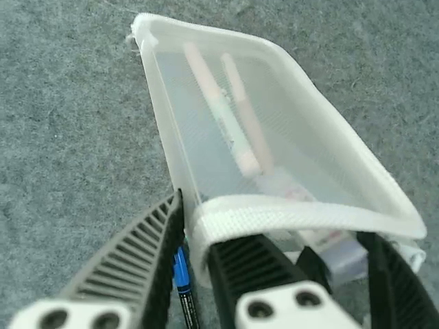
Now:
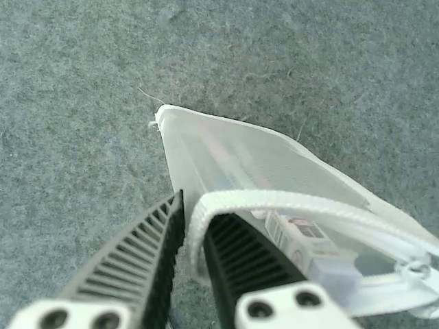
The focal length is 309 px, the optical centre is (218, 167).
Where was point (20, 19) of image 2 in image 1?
out of view
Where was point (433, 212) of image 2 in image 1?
out of view
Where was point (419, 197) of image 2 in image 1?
out of view
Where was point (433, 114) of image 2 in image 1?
out of view
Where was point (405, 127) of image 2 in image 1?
out of view
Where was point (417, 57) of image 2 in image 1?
out of view
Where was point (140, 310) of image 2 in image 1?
on the gripper
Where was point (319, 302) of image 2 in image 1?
on the gripper
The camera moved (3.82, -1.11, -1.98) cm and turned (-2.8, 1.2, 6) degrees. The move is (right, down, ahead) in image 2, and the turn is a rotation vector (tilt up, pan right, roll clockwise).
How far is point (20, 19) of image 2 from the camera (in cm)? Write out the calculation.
Same point in image 1: out of view, so can't triangulate
Depth by eye ~ 26.2 cm
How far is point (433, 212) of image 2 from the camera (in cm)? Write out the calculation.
Same point in image 1: out of view, so can't triangulate
Depth by eye ~ 32.5 cm
